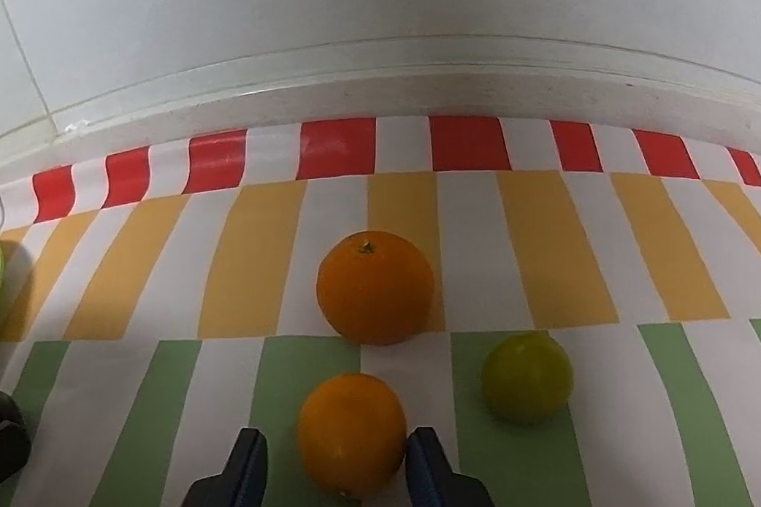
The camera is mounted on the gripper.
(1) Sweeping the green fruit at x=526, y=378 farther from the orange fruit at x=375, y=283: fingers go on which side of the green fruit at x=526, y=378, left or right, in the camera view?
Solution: Left
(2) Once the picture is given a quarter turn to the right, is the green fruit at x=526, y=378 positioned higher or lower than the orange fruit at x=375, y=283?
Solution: Lower
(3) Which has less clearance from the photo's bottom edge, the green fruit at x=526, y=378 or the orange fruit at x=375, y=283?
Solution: The green fruit
